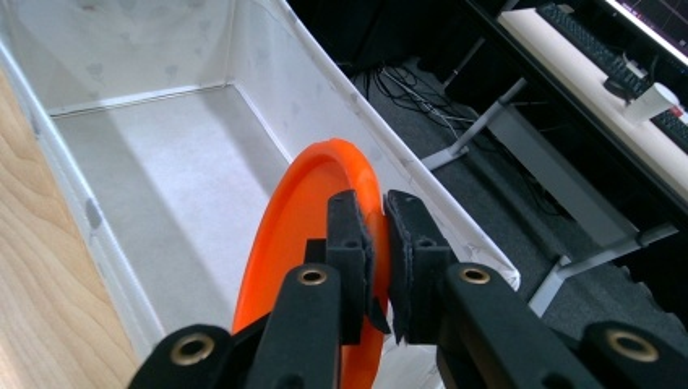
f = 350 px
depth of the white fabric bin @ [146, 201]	0.42 m
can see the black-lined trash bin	No
